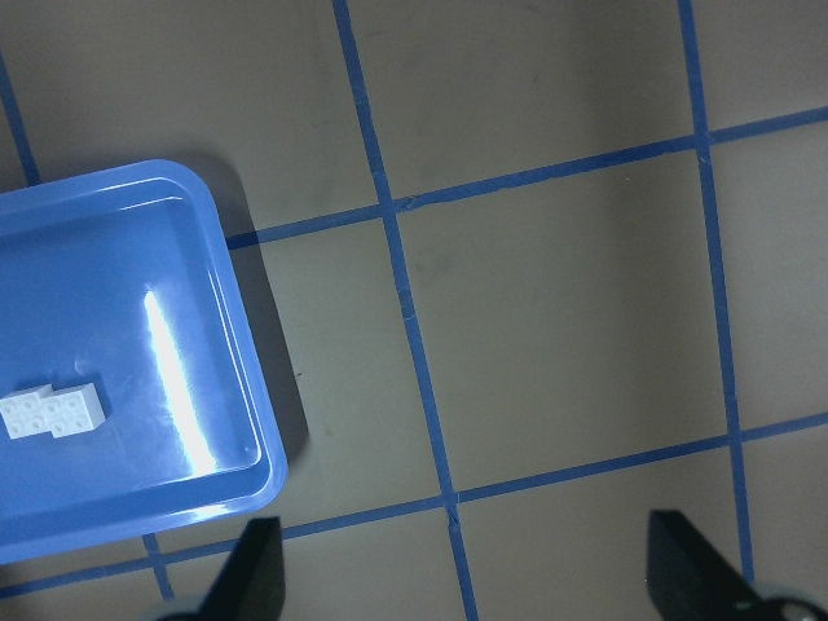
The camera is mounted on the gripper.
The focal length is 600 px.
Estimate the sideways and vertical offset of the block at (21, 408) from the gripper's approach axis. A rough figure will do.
It's 31cm left and 5cm down.
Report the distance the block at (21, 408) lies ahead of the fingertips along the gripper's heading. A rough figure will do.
About 28cm along the axis.
